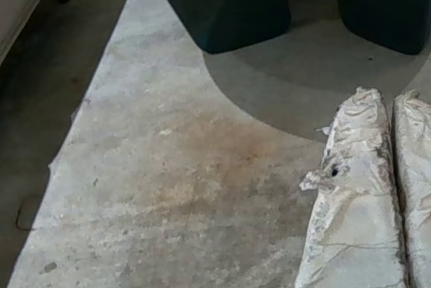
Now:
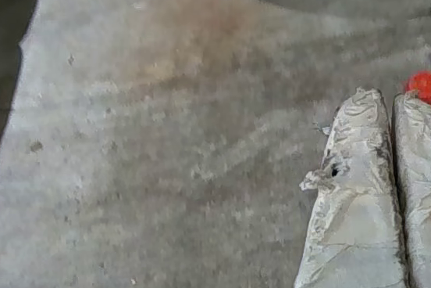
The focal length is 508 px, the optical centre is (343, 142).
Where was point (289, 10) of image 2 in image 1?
[306, 140]
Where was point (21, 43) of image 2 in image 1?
[50, 164]
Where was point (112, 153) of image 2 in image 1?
[125, 277]
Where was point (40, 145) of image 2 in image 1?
[54, 265]
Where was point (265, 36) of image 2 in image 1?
[282, 164]
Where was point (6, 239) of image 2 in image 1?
out of view
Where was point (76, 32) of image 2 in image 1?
[104, 155]
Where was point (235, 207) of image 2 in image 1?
out of view
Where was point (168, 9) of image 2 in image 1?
[192, 136]
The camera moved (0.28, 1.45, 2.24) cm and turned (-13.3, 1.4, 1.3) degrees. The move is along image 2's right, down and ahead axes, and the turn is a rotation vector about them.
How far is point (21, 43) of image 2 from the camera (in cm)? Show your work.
In image 1: (50, 164)
Lens distortion: small
With the camera's turn undone = (50, 164) rotated by (13.3, -1.4, -1.3) degrees = (28, 51)
Disparity in y = 51 - 43 = 8 px, too small to triangulate
Depth by eye ≈ 103.5 cm
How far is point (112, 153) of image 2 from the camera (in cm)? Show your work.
In image 1: (125, 277)
Lens distortion: small
With the camera's turn undone = (125, 277) rotated by (13.3, -1.4, -1.3) degrees = (120, 162)
Disparity in y = 162 - 153 = 9 px, too small to triangulate
Depth by eye ≈ 87.0 cm
